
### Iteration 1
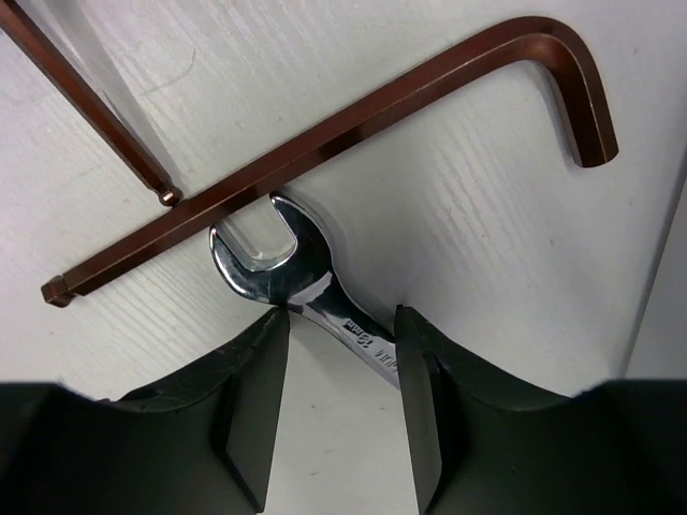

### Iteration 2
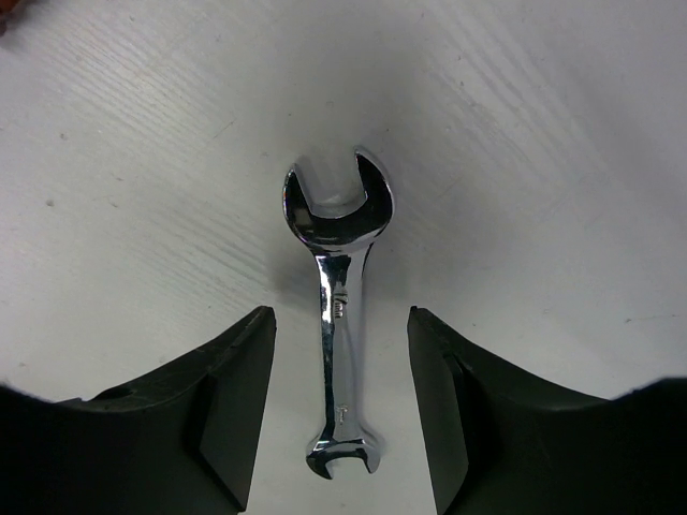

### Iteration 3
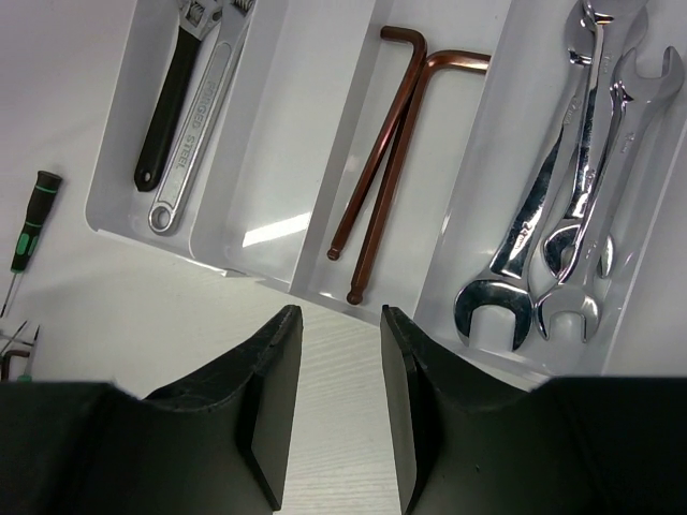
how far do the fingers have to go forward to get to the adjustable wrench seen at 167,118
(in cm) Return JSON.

{"estimate_cm": 22.0}

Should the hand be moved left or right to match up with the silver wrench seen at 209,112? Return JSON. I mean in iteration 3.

{"estimate": "left"}

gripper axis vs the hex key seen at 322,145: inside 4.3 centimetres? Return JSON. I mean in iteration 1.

{"estimate": false}

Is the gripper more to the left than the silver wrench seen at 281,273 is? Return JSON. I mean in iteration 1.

{"estimate": false}

